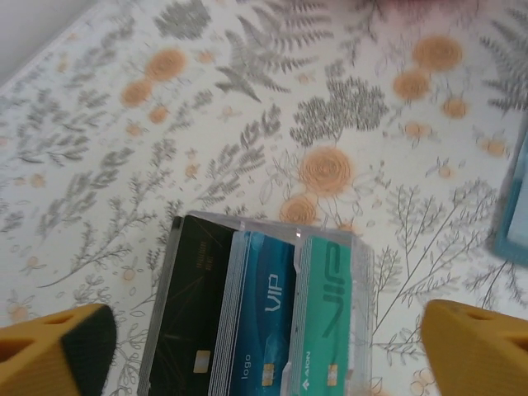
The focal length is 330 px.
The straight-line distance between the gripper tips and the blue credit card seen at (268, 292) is 94 millimeters.
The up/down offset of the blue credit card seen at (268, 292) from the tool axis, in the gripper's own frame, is 57 millimeters down.
